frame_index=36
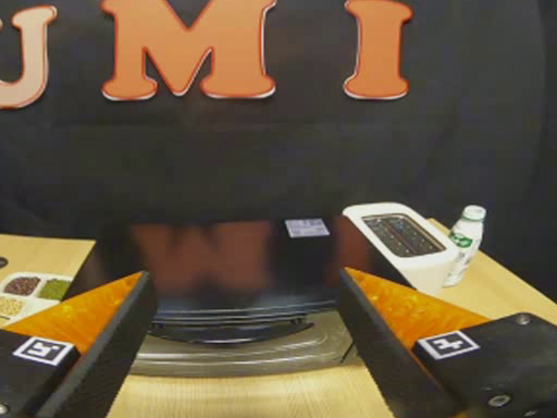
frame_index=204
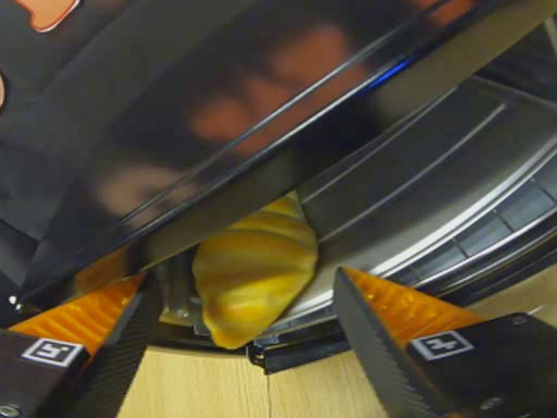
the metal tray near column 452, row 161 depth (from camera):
191 mm
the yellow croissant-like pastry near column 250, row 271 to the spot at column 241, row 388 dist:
166 mm
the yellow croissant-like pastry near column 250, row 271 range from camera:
191 mm
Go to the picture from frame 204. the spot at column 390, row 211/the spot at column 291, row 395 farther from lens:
the spot at column 291, row 395
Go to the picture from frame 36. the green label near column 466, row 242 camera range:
526 mm
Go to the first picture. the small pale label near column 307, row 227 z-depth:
466 mm
